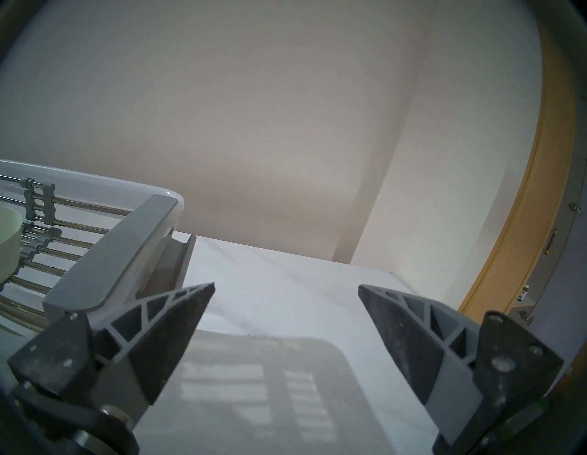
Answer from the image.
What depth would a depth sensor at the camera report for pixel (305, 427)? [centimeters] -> approximately 27.1 centimetres
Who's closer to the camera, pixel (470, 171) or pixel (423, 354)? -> pixel (423, 354)
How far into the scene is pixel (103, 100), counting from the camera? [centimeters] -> approximately 71.1 centimetres
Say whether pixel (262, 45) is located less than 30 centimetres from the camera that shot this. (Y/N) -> N
